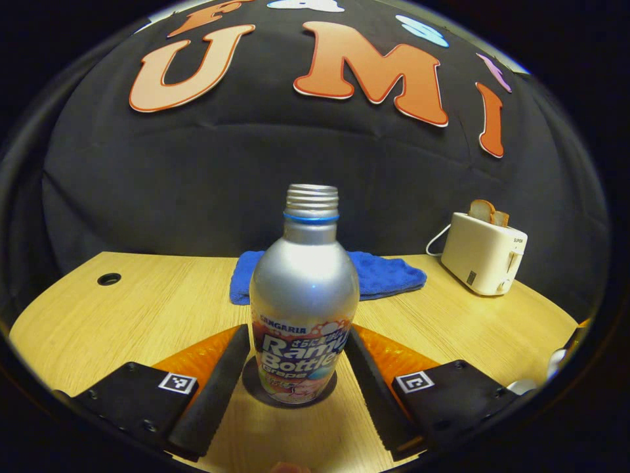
What's the camera's distance to the dark coaster @ (x=258, y=393)? Measure in centimetres. Just the number.
Answer:
12.7
What's the camera's distance to the spot at (x=448, y=192)? Measure in centimetres. Just the number.
Answer:
44.5
What's the camera's distance to the spot at (x=455, y=303)? Measure in centimetres. Just the number.
Answer:
31.4
What's the camera's distance to the spot at (x=341, y=95)? Measure in centimetres. Just the number.
Answer:
31.4
What's the camera's distance to the spot at (x=449, y=318)? Measure in centimetres. Just the number.
Answer:
27.1
